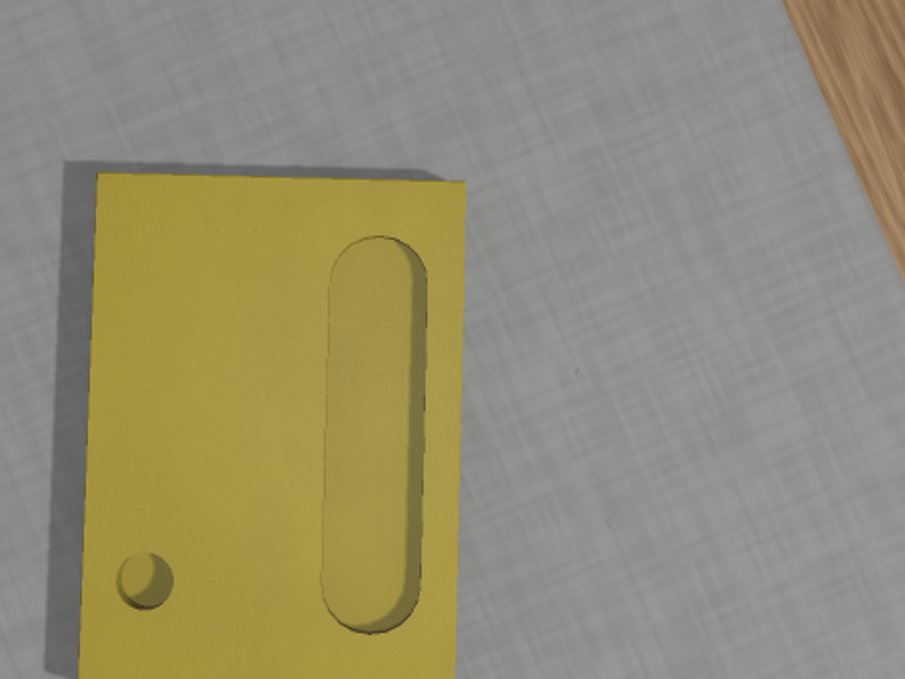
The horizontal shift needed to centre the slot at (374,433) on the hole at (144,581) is 6 centimetres.
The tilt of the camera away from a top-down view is 4 deg.
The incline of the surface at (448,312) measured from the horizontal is 0 deg.
